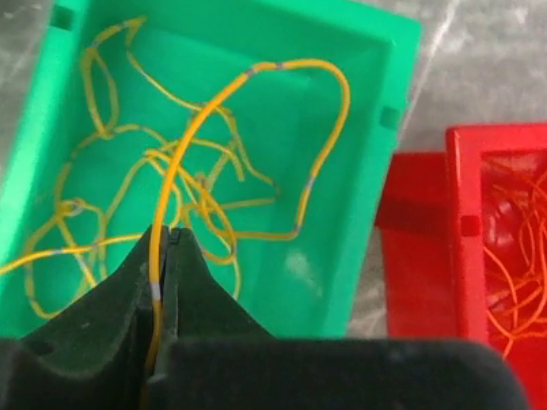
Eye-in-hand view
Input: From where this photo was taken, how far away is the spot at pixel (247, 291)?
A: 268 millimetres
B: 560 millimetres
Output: A
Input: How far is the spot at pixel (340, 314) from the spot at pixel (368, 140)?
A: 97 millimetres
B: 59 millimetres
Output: B
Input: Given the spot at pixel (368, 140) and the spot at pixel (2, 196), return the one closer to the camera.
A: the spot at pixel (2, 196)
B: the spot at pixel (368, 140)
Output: A
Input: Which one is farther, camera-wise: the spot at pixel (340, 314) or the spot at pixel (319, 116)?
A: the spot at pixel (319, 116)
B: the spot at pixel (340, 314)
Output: A
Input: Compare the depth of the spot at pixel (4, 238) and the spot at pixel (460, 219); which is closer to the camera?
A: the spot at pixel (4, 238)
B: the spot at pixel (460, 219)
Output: A
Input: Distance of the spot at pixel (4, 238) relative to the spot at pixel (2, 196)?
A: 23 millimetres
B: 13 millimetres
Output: B
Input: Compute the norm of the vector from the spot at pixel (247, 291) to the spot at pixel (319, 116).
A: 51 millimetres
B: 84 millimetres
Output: B
